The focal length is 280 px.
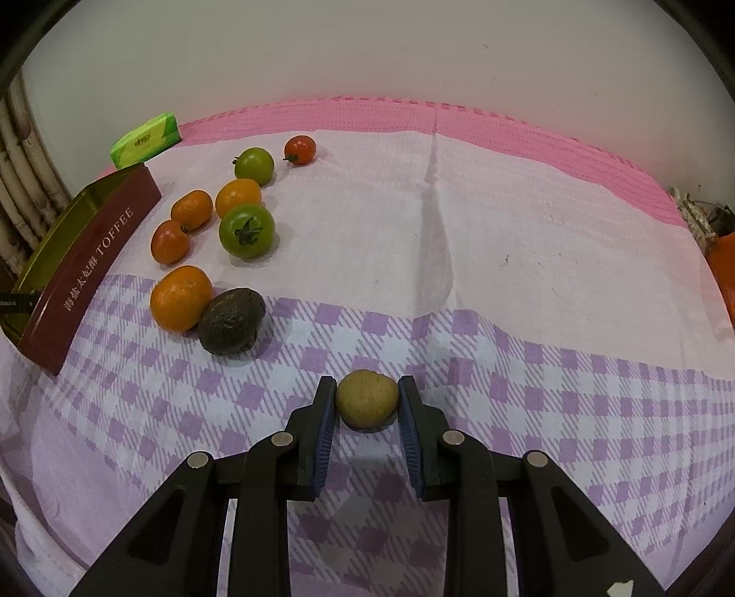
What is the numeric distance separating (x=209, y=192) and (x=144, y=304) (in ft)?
0.437

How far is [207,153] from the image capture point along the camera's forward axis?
29.0cm

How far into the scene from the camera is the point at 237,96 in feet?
1.230

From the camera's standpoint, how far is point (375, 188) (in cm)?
21.2

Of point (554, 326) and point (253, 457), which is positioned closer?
point (253, 457)

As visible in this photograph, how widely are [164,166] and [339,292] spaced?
36.3 centimetres

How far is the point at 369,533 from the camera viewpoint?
0.299 feet

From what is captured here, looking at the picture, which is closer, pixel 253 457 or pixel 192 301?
pixel 253 457

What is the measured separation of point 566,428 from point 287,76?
1.851 feet

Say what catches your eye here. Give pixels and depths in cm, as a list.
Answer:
- dark brown fruit [231,320]: 11.9 cm
- small tan round fruit [366,398]: 10.5 cm

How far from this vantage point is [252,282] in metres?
0.164

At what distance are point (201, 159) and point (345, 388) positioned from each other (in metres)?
0.347

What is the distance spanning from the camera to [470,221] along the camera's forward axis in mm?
188

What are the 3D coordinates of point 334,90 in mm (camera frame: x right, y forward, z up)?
(-52, 362, 362)

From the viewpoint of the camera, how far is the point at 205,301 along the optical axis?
0.445 feet

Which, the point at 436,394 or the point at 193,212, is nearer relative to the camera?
the point at 436,394

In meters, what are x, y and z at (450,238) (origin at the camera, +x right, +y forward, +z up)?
(0.054, 0.172, 0.046)

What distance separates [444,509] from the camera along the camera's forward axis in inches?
3.73
